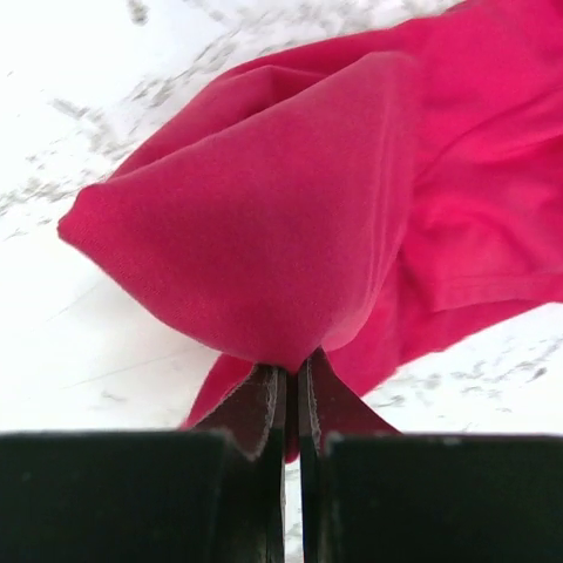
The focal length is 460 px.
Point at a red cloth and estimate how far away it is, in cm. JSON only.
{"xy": [426, 192], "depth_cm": 26.5}
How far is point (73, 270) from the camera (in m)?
0.223
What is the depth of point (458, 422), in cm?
34.8
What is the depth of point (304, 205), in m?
0.136
